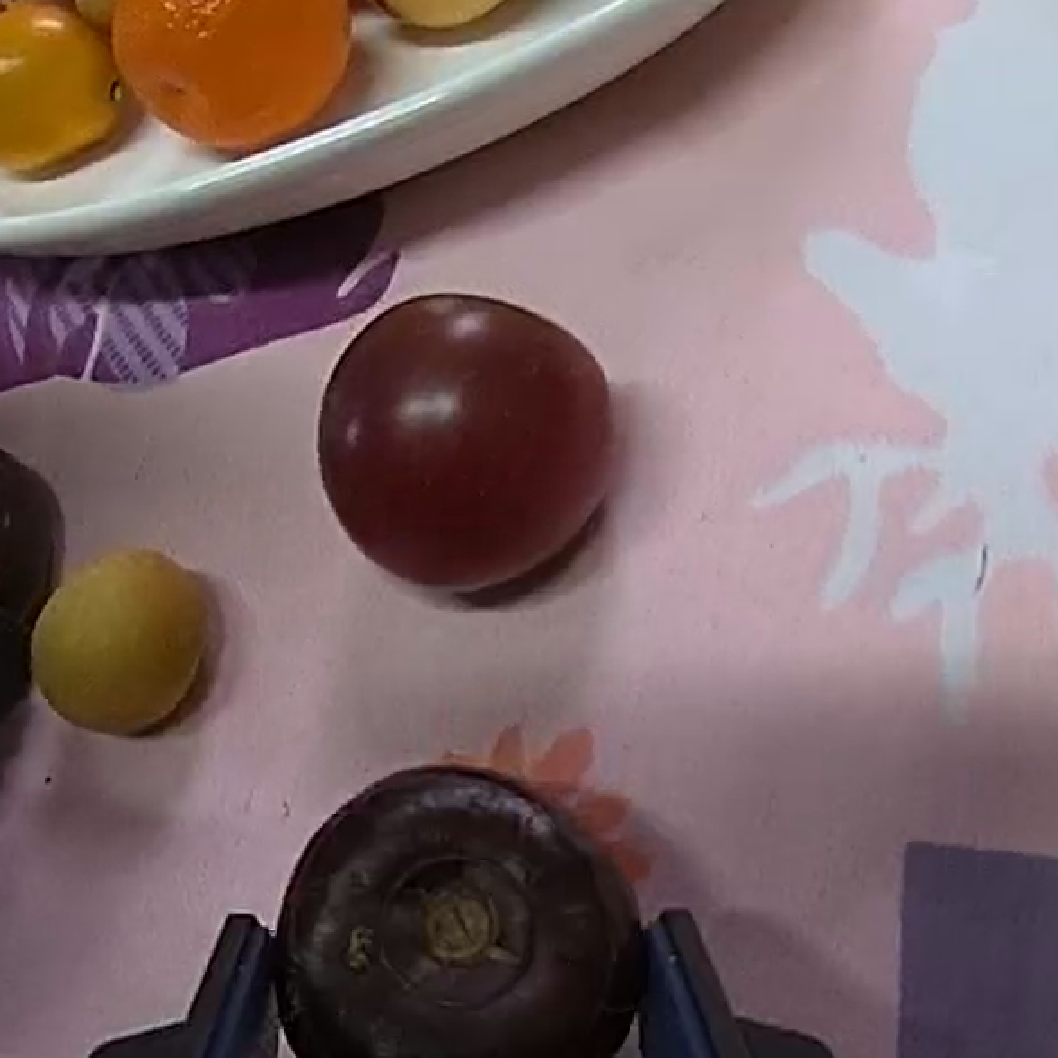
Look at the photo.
1. Going sideways from the left border of the picture to the dark red tomato at pixel (x=464, y=419), would the path cross the small yellow fruit at pixel (x=124, y=631)'s horizontal position?
yes
2. Pick the item nearer the photo's left edge: the dark red tomato at pixel (x=464, y=419) or the small yellow fruit at pixel (x=124, y=631)?
the small yellow fruit
3. If you pan a magnifier downward starting at the photo's top edge, which of the small yellow fruit at pixel (x=124, y=631) or the dark red tomato at pixel (x=464, y=419) does it pass over first?
the dark red tomato
